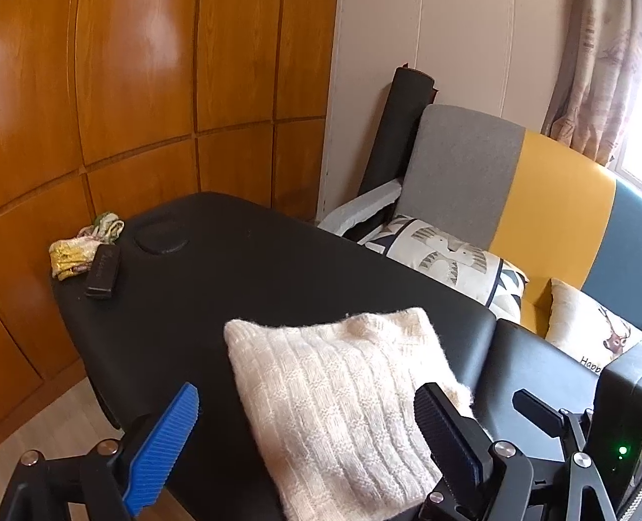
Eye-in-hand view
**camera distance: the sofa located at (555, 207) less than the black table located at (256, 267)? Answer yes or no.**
no

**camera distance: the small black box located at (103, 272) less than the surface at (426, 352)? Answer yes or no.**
no

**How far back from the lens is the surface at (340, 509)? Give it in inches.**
The camera sees the surface at (340, 509) at a depth of 7.6 inches.

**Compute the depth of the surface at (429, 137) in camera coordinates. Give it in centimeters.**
The depth of the surface at (429, 137) is 101.7 centimeters.

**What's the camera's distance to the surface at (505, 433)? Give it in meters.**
The camera is separated from the surface at (505, 433) by 0.310 meters.

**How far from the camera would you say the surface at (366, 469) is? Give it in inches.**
The range from the camera to the surface at (366, 469) is 8.7 inches.

